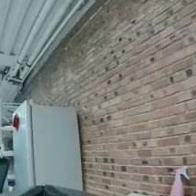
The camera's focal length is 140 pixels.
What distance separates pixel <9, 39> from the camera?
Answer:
Somewhere near 190 cm.
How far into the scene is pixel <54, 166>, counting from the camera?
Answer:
The depth is 102 cm.
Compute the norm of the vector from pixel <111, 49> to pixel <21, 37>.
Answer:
Best guess: 160 cm.
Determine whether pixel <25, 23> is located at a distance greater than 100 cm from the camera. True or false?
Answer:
True.
